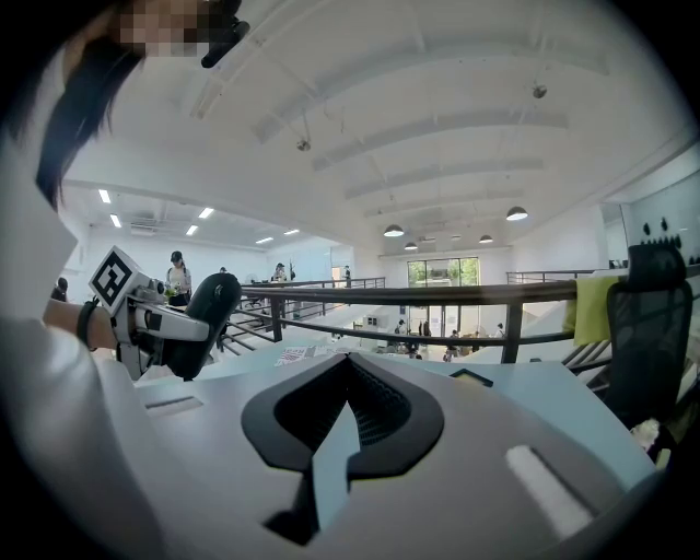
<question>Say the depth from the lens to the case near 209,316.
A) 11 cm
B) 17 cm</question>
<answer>B)</answer>
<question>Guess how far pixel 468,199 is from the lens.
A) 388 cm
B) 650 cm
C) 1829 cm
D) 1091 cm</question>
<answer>A)</answer>
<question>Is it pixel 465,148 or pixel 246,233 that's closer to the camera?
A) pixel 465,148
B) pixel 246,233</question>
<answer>A)</answer>
